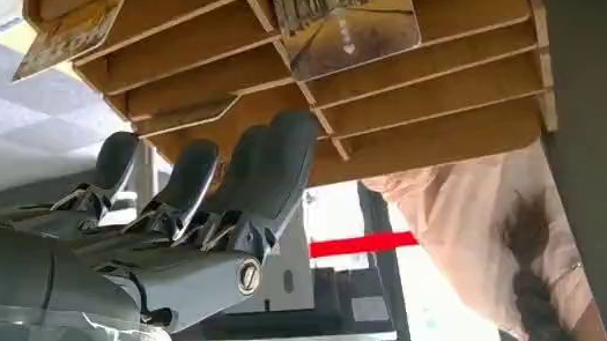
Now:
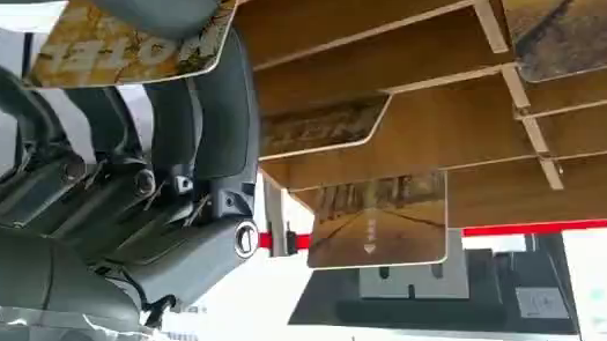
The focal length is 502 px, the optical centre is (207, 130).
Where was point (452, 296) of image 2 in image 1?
[300, 307]
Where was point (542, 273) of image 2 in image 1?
[372, 284]
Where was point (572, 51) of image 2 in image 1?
[314, 66]
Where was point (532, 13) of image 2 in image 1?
[296, 46]
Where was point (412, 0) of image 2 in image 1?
[239, 36]
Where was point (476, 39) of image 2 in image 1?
[276, 62]
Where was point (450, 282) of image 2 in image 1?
[298, 295]
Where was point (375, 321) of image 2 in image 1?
[237, 336]
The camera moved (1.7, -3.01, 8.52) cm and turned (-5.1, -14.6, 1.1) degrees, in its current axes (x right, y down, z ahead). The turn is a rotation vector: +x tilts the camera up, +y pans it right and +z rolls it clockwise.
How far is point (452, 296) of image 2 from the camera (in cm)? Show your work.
In image 1: (300, 307)
Lens distortion: small
Corrected for the turn = (300, 307) rotated by (5.1, 14.6, -1.1) degrees = (441, 267)
Disparity in y = 267 - 296 = -29 px
Pixels from centre = 267 - 130 = 137 px
Depth = (focal length · move down - pixels from centre · move ahead) / disparity = (502 · (-3.01) - 137 · 8.52) / (-29) = (-1511.02 - 1167.24) / (-29) = -2678.26 / (-29) = 92.4 cm
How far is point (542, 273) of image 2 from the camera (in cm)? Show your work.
In image 1: (372, 284)
Lens distortion: small
Corrected for the turn = (372, 284) rotated by (5.1, 14.6, -1.1) degrees = (527, 248)
Disparity in y = 248 - 273 = -25 px
Pixels from centre = 248 - 130 = 118 px
Depth = (focal length · move down - pixels from centre · move ahead) / disparity = (502 · (-3.01) - 118 · 8.52) / (-25) = (-1511.02 - 1005.36) / (-25) = -2516.38 / (-25) = 100.7 cm
